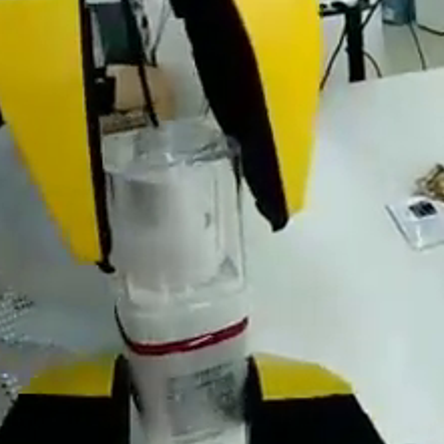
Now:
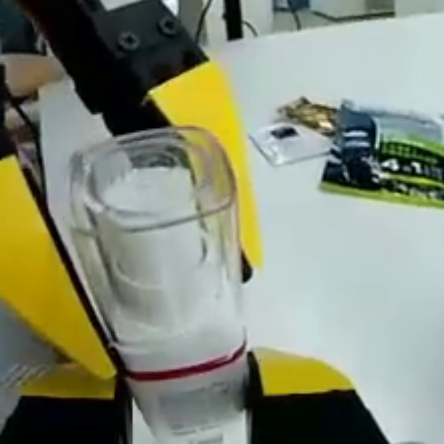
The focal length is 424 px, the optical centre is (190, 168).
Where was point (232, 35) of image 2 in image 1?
[354, 74]
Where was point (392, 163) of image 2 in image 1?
out of view
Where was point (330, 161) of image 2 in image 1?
out of view
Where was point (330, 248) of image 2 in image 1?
out of view
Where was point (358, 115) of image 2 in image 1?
out of view
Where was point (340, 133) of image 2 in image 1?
out of view
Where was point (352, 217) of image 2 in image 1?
out of view
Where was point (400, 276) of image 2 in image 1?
out of view
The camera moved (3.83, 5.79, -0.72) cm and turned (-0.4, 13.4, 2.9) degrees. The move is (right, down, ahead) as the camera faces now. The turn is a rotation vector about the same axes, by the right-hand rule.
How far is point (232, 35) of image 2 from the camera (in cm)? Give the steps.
Same point in image 1: (354, 74)
Lens distortion: too large to triangulate
Depth by eye ≈ 84.9 cm
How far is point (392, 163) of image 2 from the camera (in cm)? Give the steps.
Same point in image 1: out of view, so can't triangulate
Depth by eye ≈ 31.9 cm
